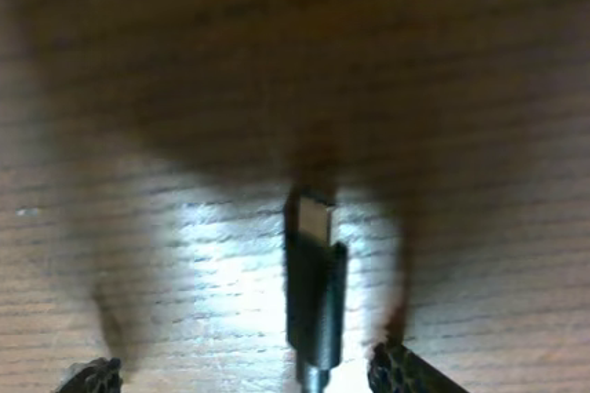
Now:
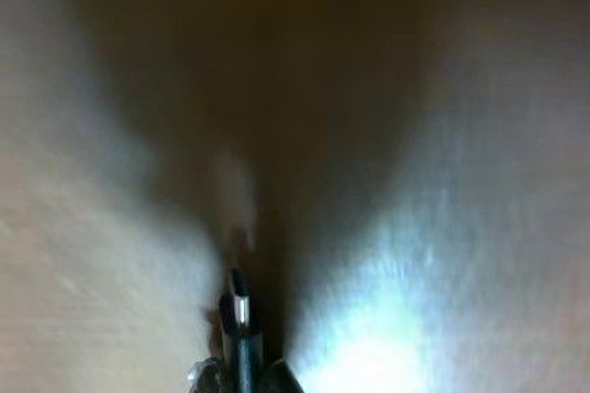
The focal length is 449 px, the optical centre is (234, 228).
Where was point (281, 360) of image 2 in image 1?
on the gripper
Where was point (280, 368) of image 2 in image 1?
on the gripper
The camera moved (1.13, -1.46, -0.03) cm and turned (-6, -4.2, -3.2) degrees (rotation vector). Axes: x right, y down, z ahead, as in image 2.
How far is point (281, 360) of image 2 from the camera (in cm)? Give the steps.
Match in image 1: it moves with the camera, so can't triangulate
Depth ≈ 9.1 cm
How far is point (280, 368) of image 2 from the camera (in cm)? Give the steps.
Match in image 1: it moves with the camera, so can't triangulate
Depth ≈ 8.7 cm
